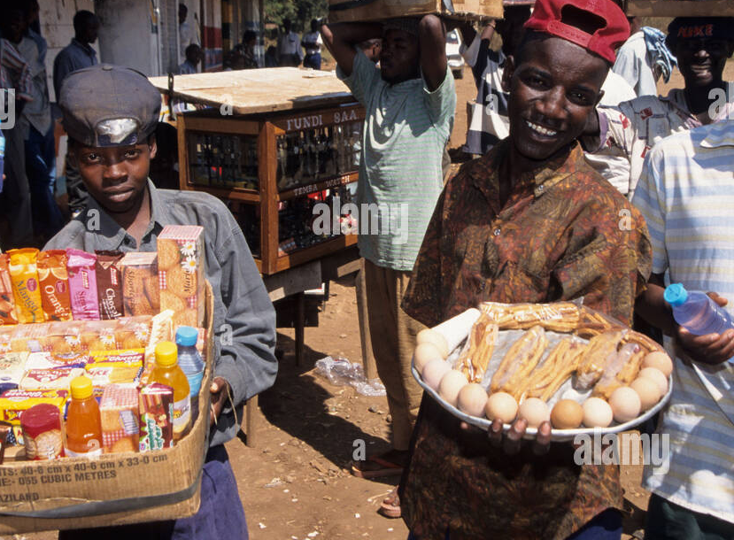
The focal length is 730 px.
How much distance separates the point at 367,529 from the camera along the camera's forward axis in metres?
4.06

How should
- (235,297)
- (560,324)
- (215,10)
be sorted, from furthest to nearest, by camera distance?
(215,10), (235,297), (560,324)

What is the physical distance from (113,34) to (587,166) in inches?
413

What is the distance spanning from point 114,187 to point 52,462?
0.84m

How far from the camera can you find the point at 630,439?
205 centimetres

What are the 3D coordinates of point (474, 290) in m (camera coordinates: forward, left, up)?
(2.02, -0.29, -0.06)

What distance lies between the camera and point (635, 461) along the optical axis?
207 centimetres

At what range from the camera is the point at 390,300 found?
14.3 ft

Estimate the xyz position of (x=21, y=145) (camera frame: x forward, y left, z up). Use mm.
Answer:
(6232, 2950, 1063)

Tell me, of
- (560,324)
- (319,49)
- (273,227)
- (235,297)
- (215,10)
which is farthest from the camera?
(319,49)

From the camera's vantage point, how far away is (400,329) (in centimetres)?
427

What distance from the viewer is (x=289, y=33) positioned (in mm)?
23147

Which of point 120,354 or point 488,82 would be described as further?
point 488,82

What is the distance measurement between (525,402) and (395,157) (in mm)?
2765

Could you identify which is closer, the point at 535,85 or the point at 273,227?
the point at 535,85

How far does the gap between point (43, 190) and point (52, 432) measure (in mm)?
5859

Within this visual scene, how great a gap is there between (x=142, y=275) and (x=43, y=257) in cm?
27

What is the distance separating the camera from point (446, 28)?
418 cm

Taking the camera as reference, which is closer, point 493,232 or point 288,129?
point 493,232

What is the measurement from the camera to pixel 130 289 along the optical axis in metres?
2.01

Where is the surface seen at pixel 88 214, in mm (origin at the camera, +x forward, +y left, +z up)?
(2231, 849, 169)

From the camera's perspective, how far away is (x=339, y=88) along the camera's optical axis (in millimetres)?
5768

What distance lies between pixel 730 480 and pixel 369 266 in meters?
2.72
